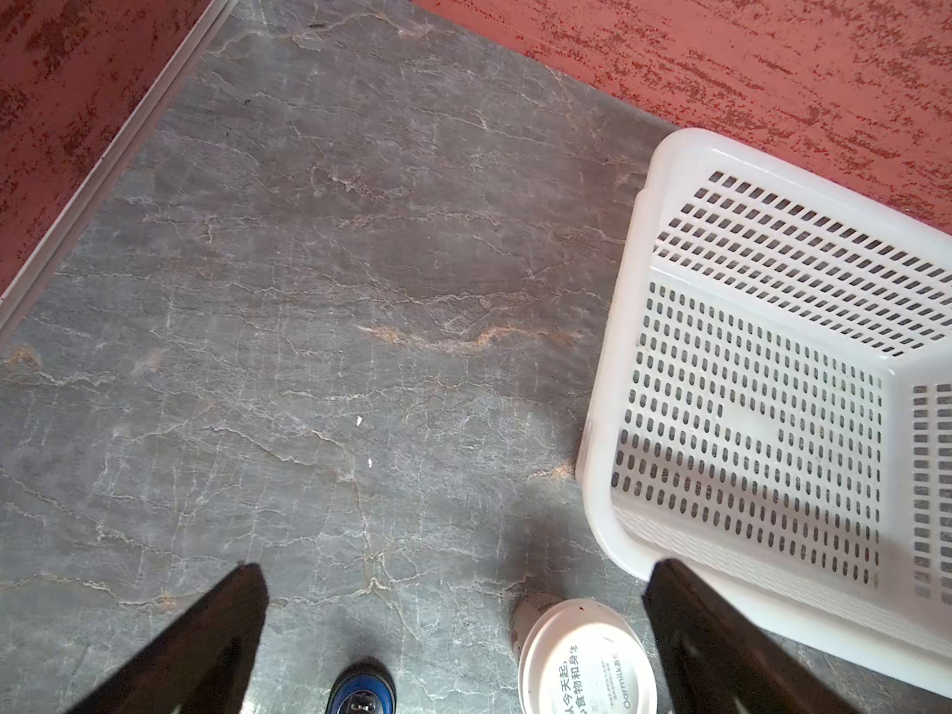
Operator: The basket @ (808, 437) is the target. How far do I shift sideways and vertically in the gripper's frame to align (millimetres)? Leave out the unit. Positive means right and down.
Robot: 295, 122
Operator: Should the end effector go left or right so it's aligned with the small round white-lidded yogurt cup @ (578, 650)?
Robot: right
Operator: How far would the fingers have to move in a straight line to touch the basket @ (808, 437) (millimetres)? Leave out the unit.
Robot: 381
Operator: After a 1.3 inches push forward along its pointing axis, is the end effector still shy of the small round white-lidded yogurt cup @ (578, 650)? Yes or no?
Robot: yes
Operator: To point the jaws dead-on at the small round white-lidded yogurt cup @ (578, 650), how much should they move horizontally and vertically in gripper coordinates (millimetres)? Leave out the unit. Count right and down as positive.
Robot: 66, 144
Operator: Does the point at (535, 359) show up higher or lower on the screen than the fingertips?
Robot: higher
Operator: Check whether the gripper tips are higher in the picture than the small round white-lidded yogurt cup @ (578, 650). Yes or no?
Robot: yes
